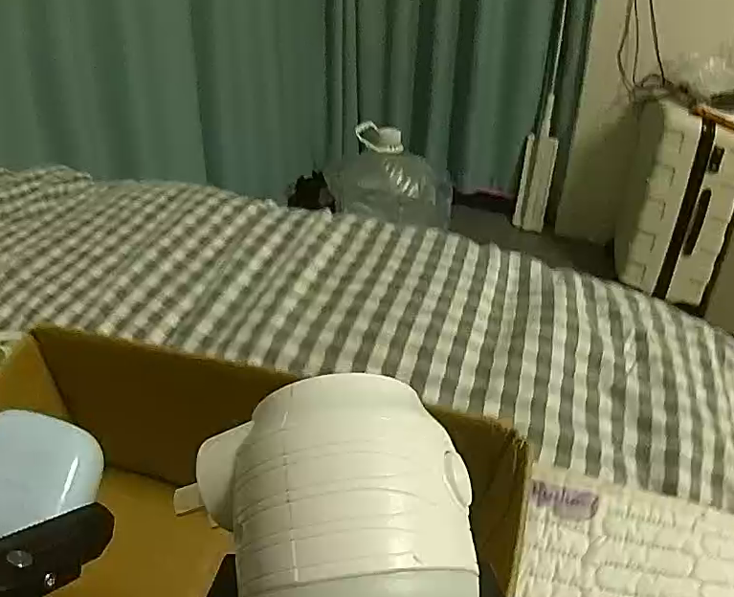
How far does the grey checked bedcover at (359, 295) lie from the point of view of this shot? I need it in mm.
Around 413 millimetres
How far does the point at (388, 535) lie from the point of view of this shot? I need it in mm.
Around 81 millimetres
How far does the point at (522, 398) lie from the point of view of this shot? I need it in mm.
Around 334 millimetres
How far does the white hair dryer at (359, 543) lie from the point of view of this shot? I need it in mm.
Around 80 millimetres
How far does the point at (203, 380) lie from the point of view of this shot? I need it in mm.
Around 225 millimetres
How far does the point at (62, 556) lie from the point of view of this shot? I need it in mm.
Around 134 millimetres
